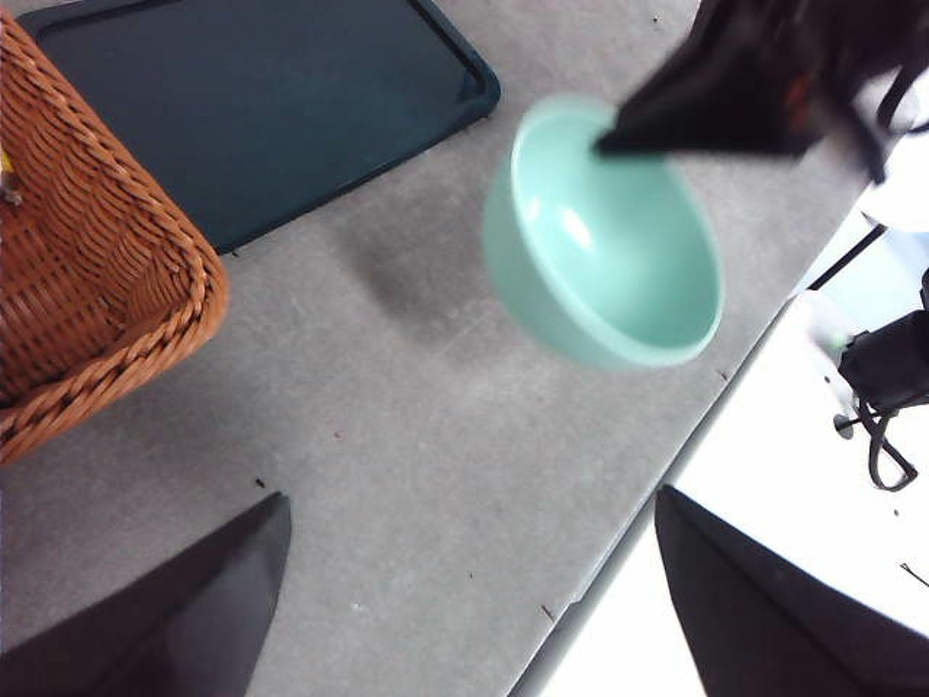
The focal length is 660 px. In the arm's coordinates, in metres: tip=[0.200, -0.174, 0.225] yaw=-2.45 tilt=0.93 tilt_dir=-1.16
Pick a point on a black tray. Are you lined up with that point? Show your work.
Black tray: at (263, 102)
Going straight down, the gripper lands at: (313, 636)
Gap right in the picture ≈ -0.067 m
Gap up in the picture ≈ 0.285 m
Picture right, in the arm's axes = (cos(yaw), sin(yaw)) = (cos(-2.45), sin(-2.45)) = (-0.770, -0.638)
Picture up, in the arm's axes = (-sin(yaw), cos(yaw)) = (0.638, -0.770)
Move = gap right · picture right + gap up · picture up = -0.067 · (-0.770, -0.638) + 0.285 · (0.638, -0.770) = (0.233, -0.177) m
Goal = tip + move = (0.200, -0.174) + (0.233, -0.177) = (0.433, -0.351) m
Distance to move = √(0.233² + (-0.177)²) = 0.293 m
Lined up (within 0.02 m)? 0.293 ≥ 0.02, so no
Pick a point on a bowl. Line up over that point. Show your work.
Bowl: at (610, 234)
Going straight down, the gripper lands at: (313, 636)
Gap right in the picture ≈ 0.121 m
Gap up in the picture ≈ 0.193 m
Picture right, in the arm's axes = (cos(yaw), sin(yaw)) = (cos(-2.45), sin(-2.45)) = (-0.770, -0.638)
Picture up, in the arm's axes = (-sin(yaw), cos(yaw)) = (0.638, -0.770)
Move = gap right · picture right + gap up · picture up = 0.121 · (-0.770, -0.638) + 0.193 · (0.638, -0.770) = (0.030, -0.226) m
Goal = tip + move = (0.200, -0.174) + (0.030, -0.226) = (0.230, -0.400) m
Distance to move = √(0.030² + (-0.226)²) = 0.228 m
Lined up already (within 0.02 m)? 0.228 ≥ 0.02, so no
